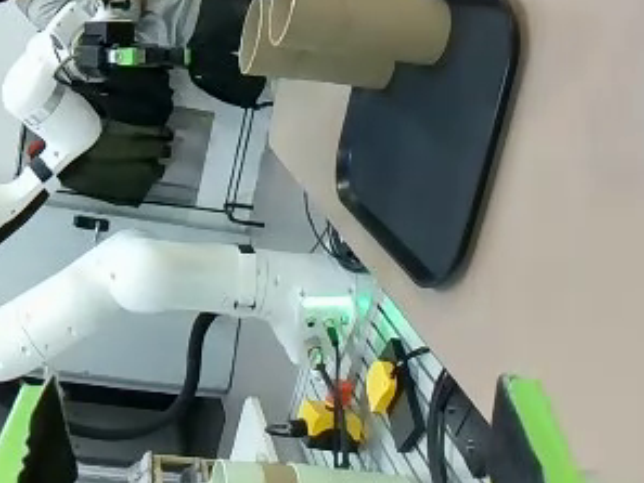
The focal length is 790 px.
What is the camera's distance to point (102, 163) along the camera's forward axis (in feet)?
14.178

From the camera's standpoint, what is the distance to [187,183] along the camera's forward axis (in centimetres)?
482.7

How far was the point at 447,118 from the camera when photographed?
27.76 inches

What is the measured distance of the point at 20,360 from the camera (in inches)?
42.46

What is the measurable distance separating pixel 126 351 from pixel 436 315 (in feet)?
14.519

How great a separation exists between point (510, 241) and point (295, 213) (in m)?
3.480

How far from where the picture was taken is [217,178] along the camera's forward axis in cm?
485.9

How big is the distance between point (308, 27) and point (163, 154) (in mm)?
3912

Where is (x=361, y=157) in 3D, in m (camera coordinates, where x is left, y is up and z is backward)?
(-0.045, 0.097, -0.903)

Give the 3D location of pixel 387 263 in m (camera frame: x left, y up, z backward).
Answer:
(-0.066, -0.023, -0.802)

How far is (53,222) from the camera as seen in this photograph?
14.650 feet

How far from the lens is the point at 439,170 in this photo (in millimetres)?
712

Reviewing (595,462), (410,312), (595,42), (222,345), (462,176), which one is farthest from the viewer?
(222,345)

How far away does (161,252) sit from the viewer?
43.35 inches

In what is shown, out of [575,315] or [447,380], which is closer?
[575,315]

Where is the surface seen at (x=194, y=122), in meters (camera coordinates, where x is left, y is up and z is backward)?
(0.773, 0.720, -4.695)

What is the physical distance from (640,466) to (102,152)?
417.3 cm

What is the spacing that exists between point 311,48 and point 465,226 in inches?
8.49

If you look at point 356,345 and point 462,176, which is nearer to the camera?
point 462,176

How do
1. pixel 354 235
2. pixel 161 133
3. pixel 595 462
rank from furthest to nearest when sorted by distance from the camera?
pixel 161 133
pixel 354 235
pixel 595 462

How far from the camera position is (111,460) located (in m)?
5.435

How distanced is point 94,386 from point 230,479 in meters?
4.501

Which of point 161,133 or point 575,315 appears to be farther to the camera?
point 161,133
